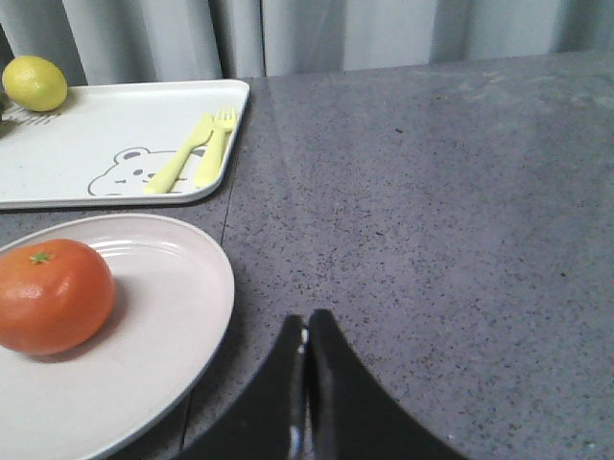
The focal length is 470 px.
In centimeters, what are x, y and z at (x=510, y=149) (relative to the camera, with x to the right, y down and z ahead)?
(19.8, -6.6, 45.5)

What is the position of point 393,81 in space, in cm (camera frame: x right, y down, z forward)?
(11.6, -17.7, 61.1)

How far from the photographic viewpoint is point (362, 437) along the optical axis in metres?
0.07

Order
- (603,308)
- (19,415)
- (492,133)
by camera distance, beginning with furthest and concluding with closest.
1. (492,133)
2. (603,308)
3. (19,415)

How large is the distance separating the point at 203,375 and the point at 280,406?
217 millimetres

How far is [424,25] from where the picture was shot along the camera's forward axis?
0.63m

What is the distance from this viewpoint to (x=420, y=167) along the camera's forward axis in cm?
44.0

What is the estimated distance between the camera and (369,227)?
14.66 inches

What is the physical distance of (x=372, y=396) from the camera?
0.08 metres

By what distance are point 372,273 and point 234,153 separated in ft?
0.72

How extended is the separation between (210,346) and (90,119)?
0.41 meters

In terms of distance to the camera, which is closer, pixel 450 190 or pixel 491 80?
pixel 450 190

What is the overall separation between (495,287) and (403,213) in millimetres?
98

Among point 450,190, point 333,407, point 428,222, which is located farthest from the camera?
point 450,190

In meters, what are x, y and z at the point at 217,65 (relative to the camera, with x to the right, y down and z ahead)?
(-0.121, -0.213, 0.660)

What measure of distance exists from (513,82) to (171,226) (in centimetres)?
45.8

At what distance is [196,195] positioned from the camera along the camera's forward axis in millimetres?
408

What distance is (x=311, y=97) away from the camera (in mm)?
587

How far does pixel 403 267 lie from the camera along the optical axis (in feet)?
1.10

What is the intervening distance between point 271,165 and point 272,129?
7.8 centimetres

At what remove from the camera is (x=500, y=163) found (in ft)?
1.43

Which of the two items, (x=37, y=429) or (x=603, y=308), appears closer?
(x=37, y=429)

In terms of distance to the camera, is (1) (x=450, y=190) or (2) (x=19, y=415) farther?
(1) (x=450, y=190)
